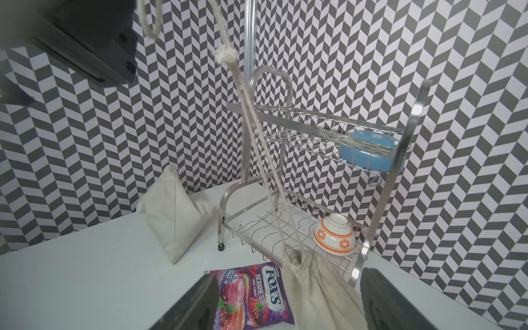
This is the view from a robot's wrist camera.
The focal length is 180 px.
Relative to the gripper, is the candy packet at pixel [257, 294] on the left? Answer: Yes.
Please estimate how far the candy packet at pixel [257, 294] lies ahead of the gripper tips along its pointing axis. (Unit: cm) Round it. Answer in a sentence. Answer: Along where the gripper points, the separation between its tips and the candy packet at pixel [257, 294] is 16 cm.
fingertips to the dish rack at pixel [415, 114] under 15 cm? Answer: No.
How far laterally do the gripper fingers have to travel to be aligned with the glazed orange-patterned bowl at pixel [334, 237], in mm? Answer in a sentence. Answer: To line the gripper up with the glazed orange-patterned bowl at pixel [334, 237], it needs to move 141 mm to the right.
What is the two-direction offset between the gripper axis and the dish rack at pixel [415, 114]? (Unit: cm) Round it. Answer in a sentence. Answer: Move the gripper 18 cm to the right and 4 cm up.
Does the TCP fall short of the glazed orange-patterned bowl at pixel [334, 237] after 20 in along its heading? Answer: No.
